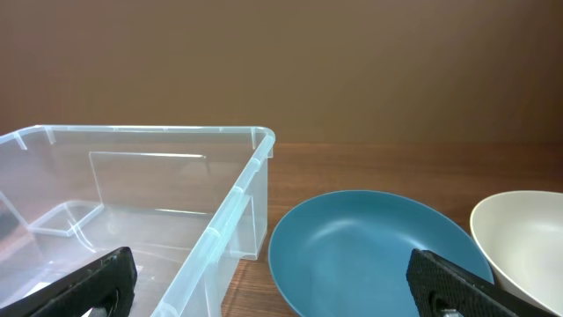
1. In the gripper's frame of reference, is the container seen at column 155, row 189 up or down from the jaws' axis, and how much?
Down: 146 millimeters.
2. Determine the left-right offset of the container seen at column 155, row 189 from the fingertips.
Left: 184 millimeters.
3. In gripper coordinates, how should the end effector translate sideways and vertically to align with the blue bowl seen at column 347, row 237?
Right: 84 millimeters, down: 168 millimeters.
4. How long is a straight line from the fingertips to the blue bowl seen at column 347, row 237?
Approximately 284 millimeters.
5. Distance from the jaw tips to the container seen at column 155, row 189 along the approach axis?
Approximately 288 millimeters.
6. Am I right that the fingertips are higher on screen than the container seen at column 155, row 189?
No.
